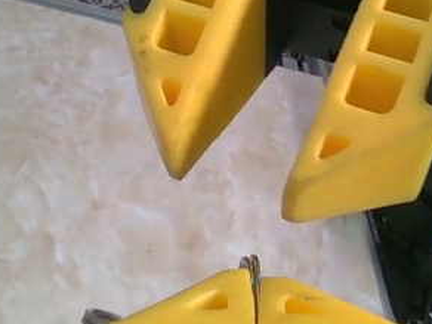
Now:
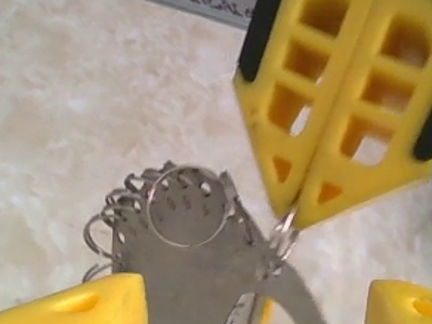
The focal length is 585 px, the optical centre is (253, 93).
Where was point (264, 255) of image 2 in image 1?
moved
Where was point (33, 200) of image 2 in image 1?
out of view
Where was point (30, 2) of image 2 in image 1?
out of view
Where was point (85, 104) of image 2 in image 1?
out of view
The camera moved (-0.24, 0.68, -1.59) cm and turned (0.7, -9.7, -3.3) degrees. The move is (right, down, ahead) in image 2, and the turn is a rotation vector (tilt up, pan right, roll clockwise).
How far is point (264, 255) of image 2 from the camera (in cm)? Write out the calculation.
In image 1: it moved, so can't triangulate
Estimated depth ~ 13.7 cm
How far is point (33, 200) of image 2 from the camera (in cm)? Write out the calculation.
In image 1: out of view, so can't triangulate
Estimated depth ~ 45.2 cm
